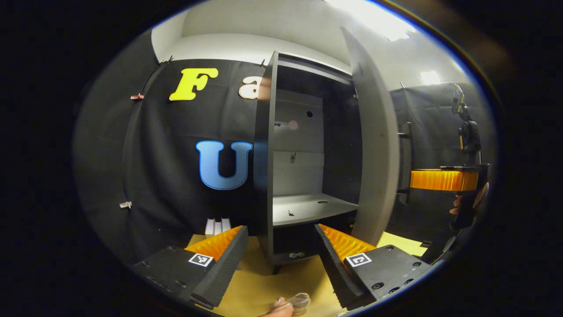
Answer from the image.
How far is it from point (252, 249) over to point (203, 101)?
A: 1.898 m B: 0.999 m
B
Is point (252, 249) farther from the camera than point (237, 139)?
A: Yes B: No
B
How far is point (218, 252) from me, looking through this camera?
A: 0.043 m B: 0.060 m C: 0.084 m
C
distance camera point (194, 108)
A: 0.672 m B: 1.066 m
A
